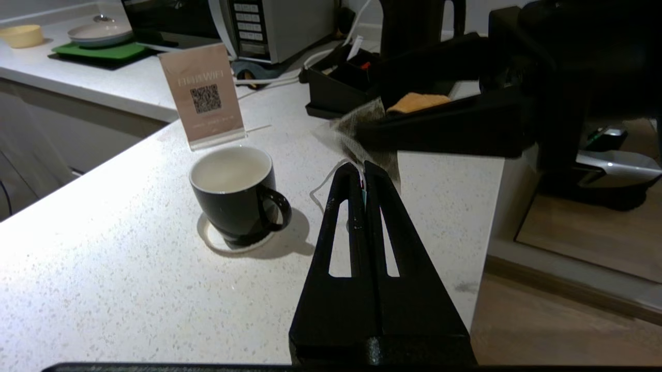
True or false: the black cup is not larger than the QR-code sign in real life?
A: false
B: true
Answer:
A
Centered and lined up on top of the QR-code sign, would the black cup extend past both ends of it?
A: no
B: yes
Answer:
B
